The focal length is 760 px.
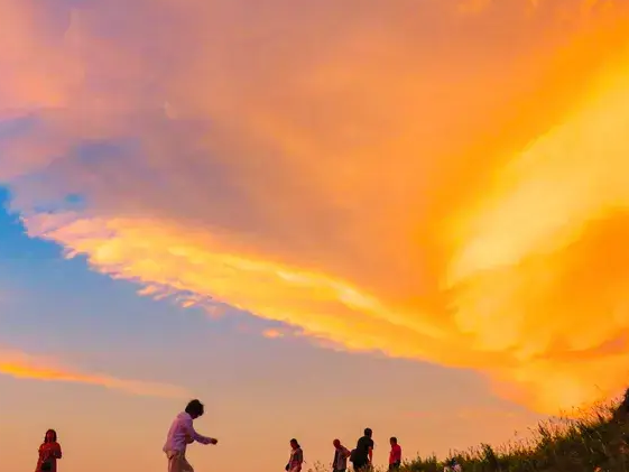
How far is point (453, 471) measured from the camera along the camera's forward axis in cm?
1739

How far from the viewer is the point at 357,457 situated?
2264 cm

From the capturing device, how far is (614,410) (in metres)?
18.5

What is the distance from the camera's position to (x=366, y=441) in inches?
899

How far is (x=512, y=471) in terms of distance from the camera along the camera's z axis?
1606 cm

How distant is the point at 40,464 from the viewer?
61.0 feet

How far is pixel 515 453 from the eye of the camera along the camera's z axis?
58.4ft

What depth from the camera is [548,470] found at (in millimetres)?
15577

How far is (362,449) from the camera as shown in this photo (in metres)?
22.7
